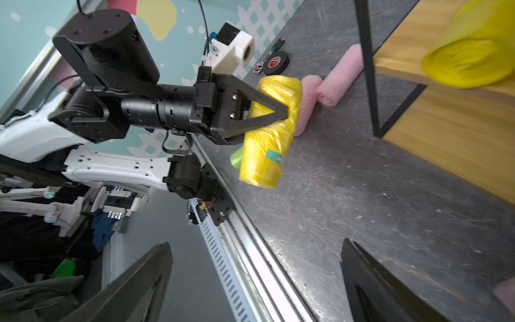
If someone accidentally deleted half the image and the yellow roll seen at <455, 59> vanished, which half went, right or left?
right
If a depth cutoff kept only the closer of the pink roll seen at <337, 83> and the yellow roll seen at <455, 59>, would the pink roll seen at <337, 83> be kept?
no
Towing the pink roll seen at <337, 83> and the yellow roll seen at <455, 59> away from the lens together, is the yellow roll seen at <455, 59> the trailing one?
yes
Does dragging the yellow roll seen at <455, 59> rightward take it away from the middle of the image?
yes
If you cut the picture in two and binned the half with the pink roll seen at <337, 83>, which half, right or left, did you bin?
right
